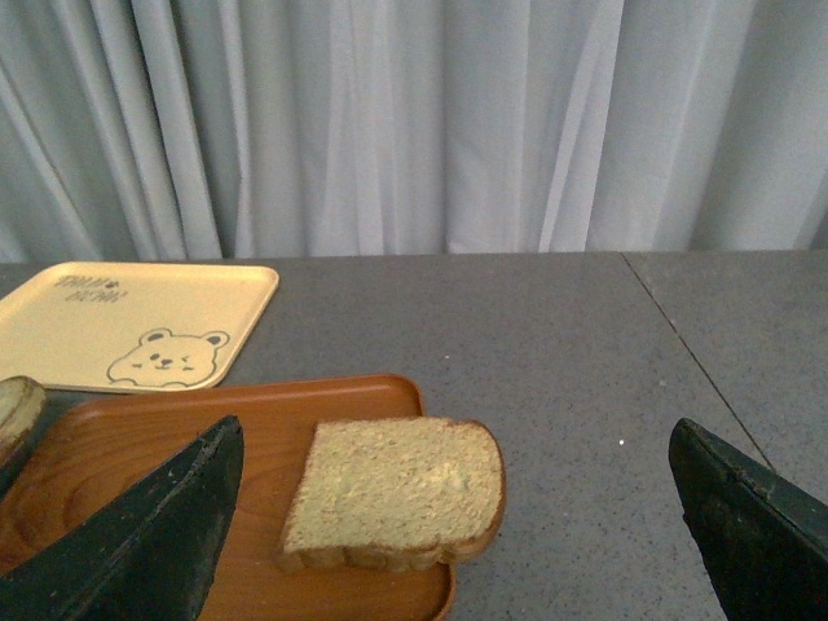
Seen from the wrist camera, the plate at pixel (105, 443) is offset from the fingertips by 0.258 meters left.
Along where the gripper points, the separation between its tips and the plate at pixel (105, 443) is 0.229 meters.
